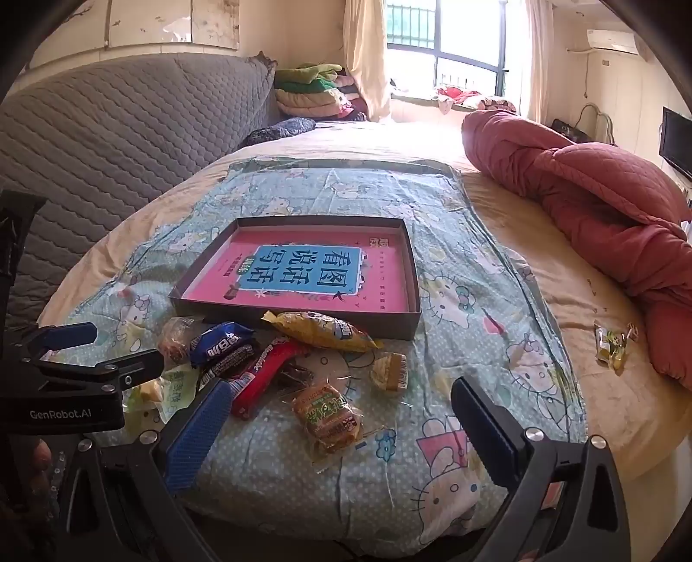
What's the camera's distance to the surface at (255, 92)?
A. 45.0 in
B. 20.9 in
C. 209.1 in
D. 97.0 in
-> A
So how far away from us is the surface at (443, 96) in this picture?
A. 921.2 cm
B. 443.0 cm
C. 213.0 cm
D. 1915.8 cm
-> C
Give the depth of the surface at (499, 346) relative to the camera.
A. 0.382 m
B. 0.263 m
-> B
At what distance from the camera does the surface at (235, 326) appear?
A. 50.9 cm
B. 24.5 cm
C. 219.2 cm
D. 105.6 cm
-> B
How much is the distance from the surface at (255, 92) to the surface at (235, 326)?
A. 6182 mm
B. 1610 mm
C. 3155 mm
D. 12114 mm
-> B
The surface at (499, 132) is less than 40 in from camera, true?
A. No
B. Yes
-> B
